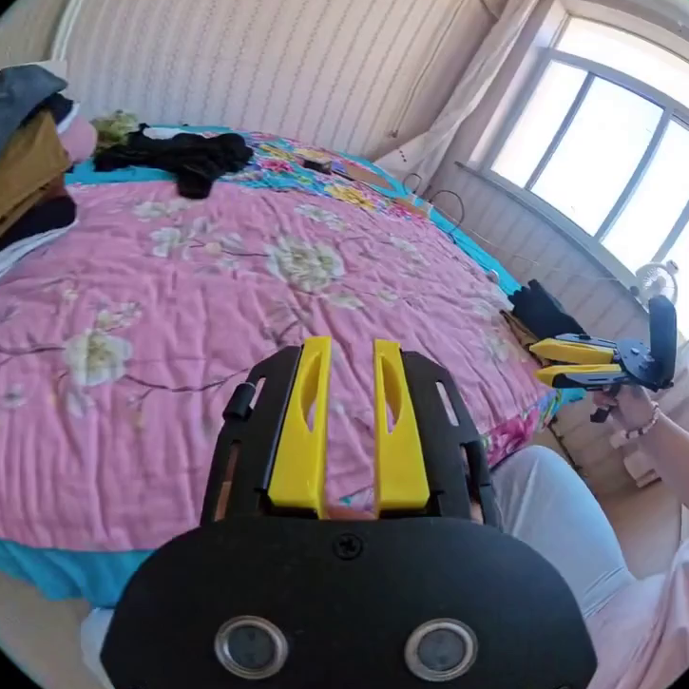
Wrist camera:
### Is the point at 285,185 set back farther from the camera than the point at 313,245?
yes

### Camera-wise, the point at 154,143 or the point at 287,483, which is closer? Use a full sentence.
Looking at the point at 154,143 and the point at 287,483, the camera sits closer to the point at 287,483.

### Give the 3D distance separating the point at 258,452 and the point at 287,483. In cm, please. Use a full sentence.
Measured in 3D, the distance from the point at 258,452 to the point at 287,483 is 1.3 cm.

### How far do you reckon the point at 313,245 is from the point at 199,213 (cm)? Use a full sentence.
The actual distance between the point at 313,245 and the point at 199,213 is close to 28.8 cm.

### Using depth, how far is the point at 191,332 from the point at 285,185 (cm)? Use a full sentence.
The direct distance between the point at 191,332 and the point at 285,185 works out to 75.3 cm.

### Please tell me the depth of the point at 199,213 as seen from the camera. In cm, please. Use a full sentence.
Relative to the camera, the point at 199,213 sits at a depth of 53.1 cm.

